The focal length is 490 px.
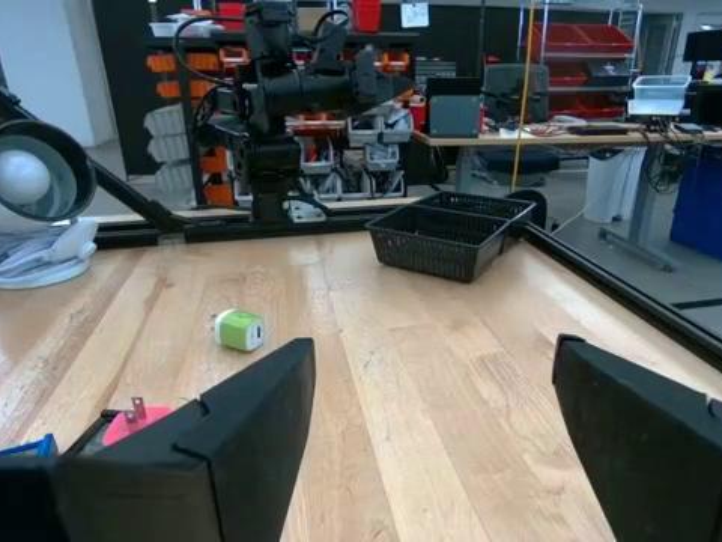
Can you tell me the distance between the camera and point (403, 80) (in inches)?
25.92

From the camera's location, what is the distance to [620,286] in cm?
50.9

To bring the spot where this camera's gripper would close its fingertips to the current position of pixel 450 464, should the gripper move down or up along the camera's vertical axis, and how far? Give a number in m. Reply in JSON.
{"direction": "down", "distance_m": 0.103}

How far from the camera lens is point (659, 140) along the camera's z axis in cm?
238.4

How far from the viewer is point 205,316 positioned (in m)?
0.504

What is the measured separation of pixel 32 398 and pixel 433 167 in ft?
11.841

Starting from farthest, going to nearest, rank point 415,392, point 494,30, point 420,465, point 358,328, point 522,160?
1. point 494,30
2. point 522,160
3. point 358,328
4. point 415,392
5. point 420,465

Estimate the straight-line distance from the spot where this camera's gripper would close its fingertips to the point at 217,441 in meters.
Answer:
0.058

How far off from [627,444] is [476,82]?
7.777ft

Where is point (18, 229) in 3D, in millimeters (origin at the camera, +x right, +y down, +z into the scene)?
(-381, -46, 556)

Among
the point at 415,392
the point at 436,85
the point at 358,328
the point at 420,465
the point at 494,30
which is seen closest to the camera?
the point at 420,465

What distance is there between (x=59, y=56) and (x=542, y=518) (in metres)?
5.646

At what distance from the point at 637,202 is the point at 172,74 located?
280.1 cm

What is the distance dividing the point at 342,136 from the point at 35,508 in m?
2.529

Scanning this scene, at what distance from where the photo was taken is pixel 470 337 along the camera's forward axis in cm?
45.0

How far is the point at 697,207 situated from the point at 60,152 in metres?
3.402

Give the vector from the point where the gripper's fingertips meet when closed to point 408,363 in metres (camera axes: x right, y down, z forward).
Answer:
(0.025, 0.060, 0.304)

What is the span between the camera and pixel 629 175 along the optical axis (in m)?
3.383

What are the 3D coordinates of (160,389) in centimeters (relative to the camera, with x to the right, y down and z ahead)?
(-15.8, 9.3, 38.9)

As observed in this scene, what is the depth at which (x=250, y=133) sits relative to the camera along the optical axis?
67.6cm

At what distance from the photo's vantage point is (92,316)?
51.1cm

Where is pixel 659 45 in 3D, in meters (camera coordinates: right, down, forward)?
(3.068, -2.311, 4.802)

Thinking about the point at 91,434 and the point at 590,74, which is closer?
the point at 91,434

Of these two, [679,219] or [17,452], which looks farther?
[679,219]

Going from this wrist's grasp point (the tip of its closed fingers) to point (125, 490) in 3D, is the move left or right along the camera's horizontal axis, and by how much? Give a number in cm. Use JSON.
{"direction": "left", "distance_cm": 3.7}

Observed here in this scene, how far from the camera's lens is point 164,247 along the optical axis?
707 mm

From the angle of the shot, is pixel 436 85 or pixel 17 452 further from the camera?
pixel 436 85
